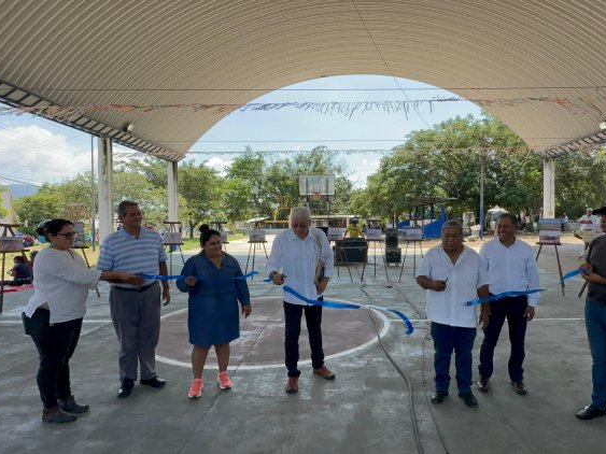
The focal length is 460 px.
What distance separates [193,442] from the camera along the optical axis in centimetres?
329

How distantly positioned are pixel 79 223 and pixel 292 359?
8.55 meters

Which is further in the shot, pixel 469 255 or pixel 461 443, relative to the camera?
pixel 469 255

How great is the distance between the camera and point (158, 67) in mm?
16664

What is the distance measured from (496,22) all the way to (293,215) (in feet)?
44.9

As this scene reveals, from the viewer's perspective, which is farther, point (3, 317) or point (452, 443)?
point (3, 317)

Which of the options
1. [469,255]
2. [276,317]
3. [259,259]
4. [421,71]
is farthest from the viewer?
[421,71]

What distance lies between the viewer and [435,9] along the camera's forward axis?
14.9 meters

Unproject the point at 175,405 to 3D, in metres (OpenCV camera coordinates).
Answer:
(-1.07, 1.52, 3.98)

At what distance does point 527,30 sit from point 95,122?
15.3m

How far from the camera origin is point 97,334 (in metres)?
6.67

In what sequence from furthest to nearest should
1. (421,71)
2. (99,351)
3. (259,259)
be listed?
(421,71) > (259,259) > (99,351)

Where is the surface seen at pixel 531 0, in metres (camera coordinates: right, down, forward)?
(6.56, -6.51, 12.62)

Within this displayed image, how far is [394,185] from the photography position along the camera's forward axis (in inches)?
1416

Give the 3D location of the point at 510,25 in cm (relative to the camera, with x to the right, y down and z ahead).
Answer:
(675, -656, 1432)

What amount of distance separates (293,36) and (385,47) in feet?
14.8

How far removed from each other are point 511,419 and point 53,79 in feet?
48.4

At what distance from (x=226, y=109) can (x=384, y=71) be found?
1371cm

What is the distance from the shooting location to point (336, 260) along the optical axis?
15.1 meters

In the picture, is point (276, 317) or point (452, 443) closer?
point (452, 443)

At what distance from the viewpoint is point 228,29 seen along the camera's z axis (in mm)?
15975

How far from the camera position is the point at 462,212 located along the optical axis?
3779 cm

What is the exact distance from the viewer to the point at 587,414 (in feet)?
11.0
